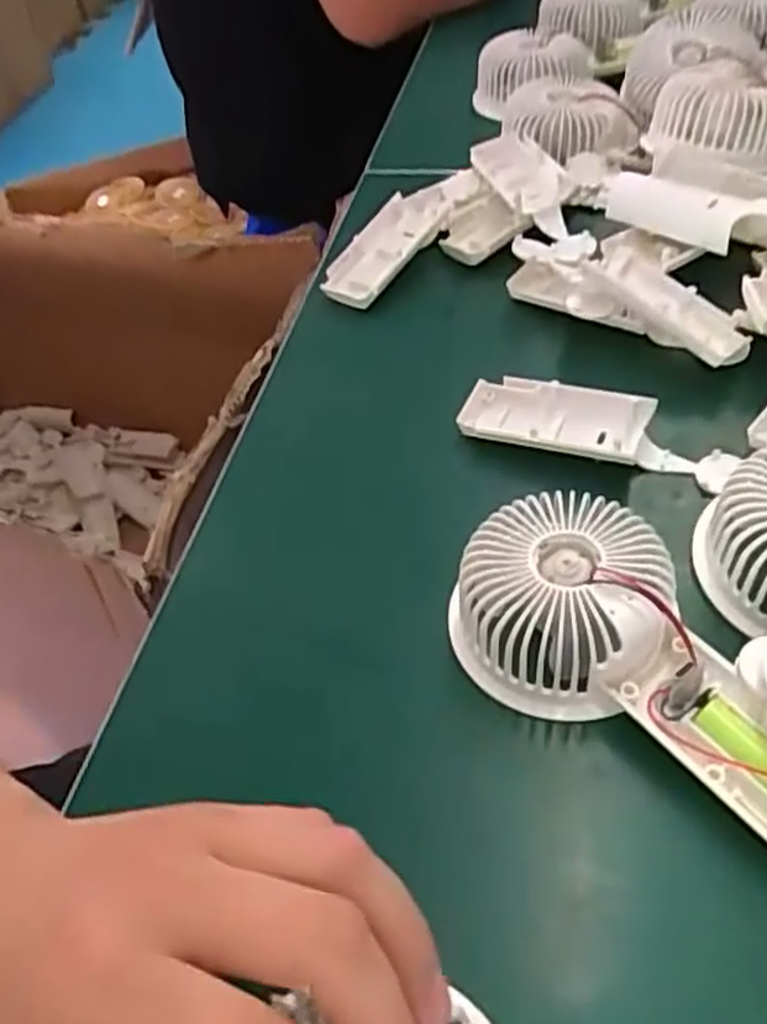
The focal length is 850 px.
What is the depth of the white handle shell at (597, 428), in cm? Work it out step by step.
Endpoints: (468, 395), (740, 460)
Actual size ≈ 13.2 cm
Size in pixels = √((740 − 468)² + (460 − 395)²) = 280 px
Depth = focal length × actual size / size in pixels = 850 × 13.2 / 280 = 40.1 cm
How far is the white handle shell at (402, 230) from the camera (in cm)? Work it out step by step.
Endpoints: (465, 169), (334, 301)
Actual size ≈ 11.5 cm
Size in pixels = √((465 − 334)² + (301 − 169)²) = 186 px
Depth = focal length × actual size / size in pixels = 850 × 11.5 / 186 = 52.6 cm
